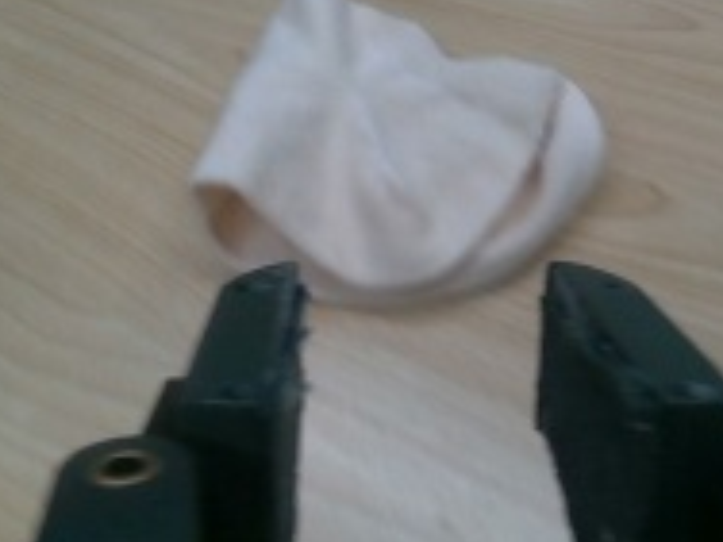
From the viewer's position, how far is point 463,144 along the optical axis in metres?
0.201

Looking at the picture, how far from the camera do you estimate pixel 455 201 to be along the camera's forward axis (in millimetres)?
193

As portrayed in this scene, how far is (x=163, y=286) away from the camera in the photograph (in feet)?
0.708

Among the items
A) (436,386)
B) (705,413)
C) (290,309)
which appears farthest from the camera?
(436,386)

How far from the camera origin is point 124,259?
8.82 inches

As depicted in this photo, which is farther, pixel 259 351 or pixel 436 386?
pixel 436 386

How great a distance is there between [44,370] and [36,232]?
0.048 metres

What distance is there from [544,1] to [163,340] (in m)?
0.150

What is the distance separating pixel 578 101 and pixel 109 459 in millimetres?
163

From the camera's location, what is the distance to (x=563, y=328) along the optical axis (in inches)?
3.46

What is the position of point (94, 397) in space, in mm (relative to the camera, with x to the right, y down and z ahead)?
(-64, 31, 199)

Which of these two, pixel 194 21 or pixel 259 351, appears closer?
pixel 259 351

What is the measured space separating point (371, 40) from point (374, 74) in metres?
0.016

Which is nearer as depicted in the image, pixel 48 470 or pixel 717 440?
pixel 717 440

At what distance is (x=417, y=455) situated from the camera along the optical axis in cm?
17.5

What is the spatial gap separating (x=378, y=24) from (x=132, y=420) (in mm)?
123

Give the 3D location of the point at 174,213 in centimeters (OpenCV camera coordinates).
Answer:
(-5.1, -1.6, 23.1)

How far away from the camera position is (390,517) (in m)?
0.168

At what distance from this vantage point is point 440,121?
0.204 meters

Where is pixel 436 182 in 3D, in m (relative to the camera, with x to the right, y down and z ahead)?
(0.017, -0.020, 0.195)

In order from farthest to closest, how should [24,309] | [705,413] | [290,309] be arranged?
[24,309], [290,309], [705,413]

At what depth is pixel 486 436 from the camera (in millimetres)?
174

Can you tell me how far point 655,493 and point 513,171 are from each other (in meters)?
0.131
